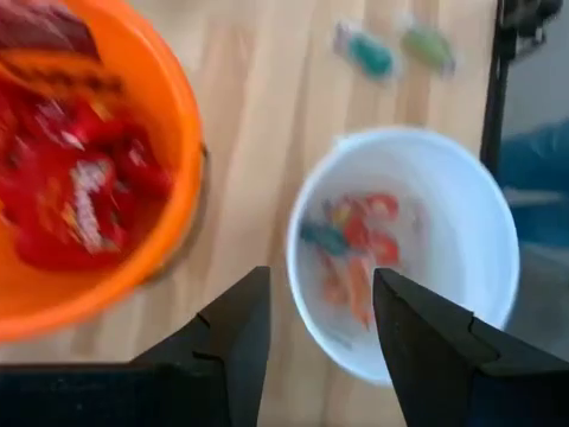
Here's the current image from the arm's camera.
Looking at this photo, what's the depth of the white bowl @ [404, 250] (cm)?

Approximately 29.7cm.

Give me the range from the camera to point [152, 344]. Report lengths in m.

Approximately 0.292m.

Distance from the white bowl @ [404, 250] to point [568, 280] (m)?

Approximately 1.383m.

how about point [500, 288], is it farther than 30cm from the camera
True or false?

False.

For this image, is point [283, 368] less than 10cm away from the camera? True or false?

False.

